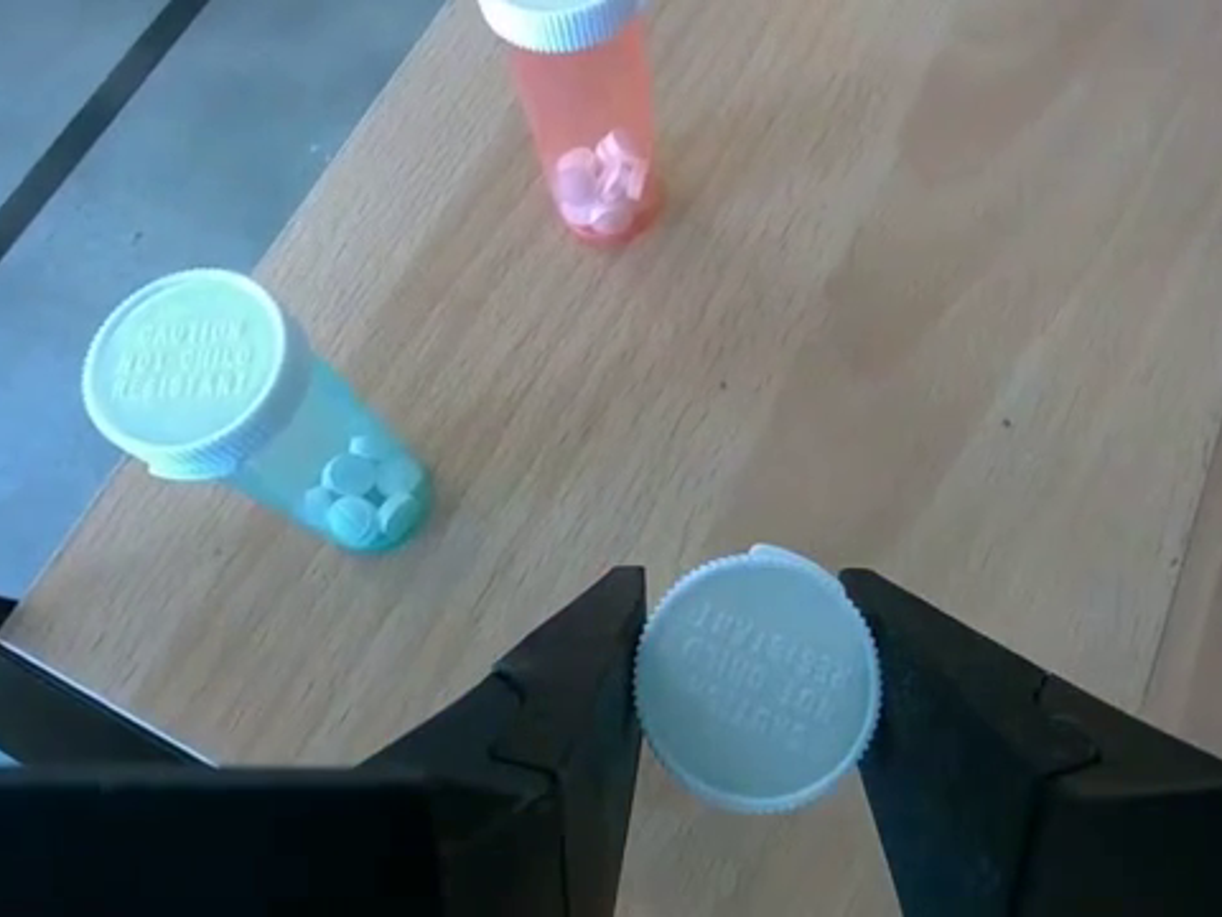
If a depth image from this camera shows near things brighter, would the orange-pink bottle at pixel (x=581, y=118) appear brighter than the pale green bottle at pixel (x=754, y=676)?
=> no
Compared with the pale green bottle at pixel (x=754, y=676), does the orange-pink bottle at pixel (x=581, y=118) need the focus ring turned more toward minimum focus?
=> no
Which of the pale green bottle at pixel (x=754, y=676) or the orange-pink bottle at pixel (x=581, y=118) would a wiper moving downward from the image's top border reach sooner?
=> the orange-pink bottle
